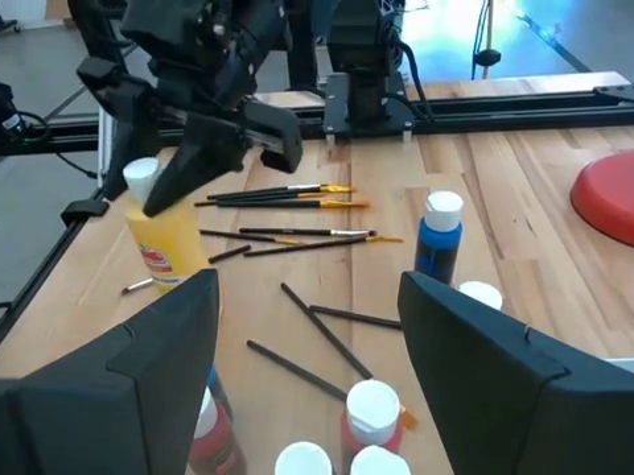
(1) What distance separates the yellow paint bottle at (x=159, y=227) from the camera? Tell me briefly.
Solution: 29.1 centimeters from the camera.
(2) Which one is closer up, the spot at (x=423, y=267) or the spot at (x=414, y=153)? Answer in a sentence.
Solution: The spot at (x=423, y=267) is closest.
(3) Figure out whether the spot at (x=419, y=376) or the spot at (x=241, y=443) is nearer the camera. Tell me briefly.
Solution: The spot at (x=419, y=376).
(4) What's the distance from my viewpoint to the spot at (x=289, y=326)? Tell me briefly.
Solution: Maybe 38.1 centimeters.
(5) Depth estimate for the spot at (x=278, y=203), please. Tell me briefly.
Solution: Approximately 51.6 centimeters.
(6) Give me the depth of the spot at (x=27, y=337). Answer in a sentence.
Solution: That's 38.3 centimeters.
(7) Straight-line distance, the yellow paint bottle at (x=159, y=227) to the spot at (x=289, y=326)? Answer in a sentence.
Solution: I get 15.1 centimeters.
